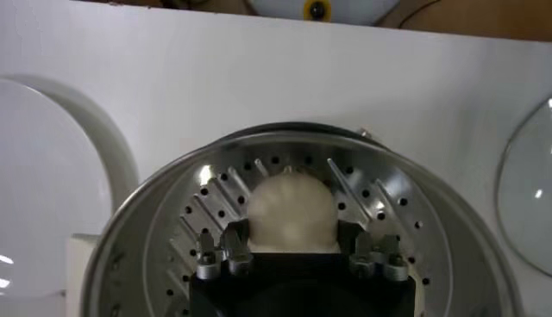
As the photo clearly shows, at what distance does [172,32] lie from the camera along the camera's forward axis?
368 mm

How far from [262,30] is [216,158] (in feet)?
0.687

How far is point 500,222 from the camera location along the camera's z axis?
384mm

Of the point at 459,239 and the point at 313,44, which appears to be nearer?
the point at 459,239

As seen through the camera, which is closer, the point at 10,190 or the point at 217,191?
the point at 217,191

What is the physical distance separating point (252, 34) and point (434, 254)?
32.1cm

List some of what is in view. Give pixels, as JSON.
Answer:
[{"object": "bun", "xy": [291, 209]}]

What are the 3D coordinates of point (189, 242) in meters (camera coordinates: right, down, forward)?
(-0.083, 0.076, 0.260)

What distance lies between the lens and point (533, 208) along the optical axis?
1.241 ft

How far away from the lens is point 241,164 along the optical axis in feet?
0.797

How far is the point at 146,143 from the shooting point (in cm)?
39.6

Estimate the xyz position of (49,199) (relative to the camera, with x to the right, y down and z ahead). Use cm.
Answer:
(-34.0, 5.9, 41.4)

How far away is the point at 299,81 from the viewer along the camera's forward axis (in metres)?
0.371

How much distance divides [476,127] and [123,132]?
47.9cm

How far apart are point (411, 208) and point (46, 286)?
527 mm

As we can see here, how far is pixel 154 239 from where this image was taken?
25.7 centimetres

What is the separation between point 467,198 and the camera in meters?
0.384

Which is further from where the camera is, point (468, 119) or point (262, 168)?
point (468, 119)
